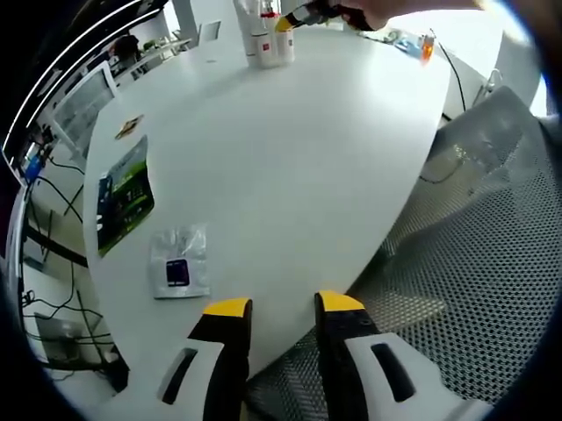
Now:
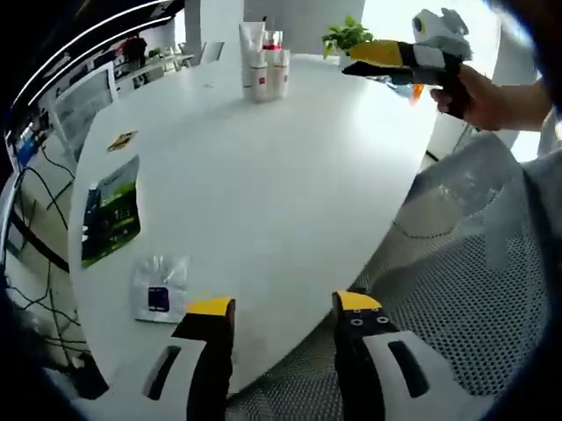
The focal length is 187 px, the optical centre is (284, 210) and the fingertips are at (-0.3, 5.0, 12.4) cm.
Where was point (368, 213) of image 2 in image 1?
[386, 180]
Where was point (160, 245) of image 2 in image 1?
[175, 216]
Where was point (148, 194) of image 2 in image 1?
[159, 170]
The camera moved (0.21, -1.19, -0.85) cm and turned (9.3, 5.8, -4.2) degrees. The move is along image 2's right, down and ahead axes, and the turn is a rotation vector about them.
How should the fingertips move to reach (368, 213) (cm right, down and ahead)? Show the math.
Match in image 1: (386, 180)
Lens distortion: too large to triangulate
Depth ≈ 19.7 cm
Right of the camera ≈ 9.5 cm
Down from the camera ≈ 0.3 cm
From the fingertips = (right, down, depth) - fingertips = (9.5, 0.3, 19.7) - (-0.3, 5.0, 12.4) = (9.8, -4.7, 7.3) cm
If I closed now, would that point be between the fingertips? no
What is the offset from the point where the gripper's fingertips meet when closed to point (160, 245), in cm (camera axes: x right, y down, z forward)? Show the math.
Match in image 1: (175, 216)
Lens distortion: too large to triangulate
Depth ≈ 15.3 cm
Right of the camera ≈ -12.4 cm
Down from the camera ≈ 3.4 cm
From the fingertips = (right, down, depth) - fingertips = (-12.4, 3.4, 15.3) - (-0.3, 5.0, 12.4) = (-12.1, -1.6, 2.9) cm
If I closed now, would that point be between the fingertips? no
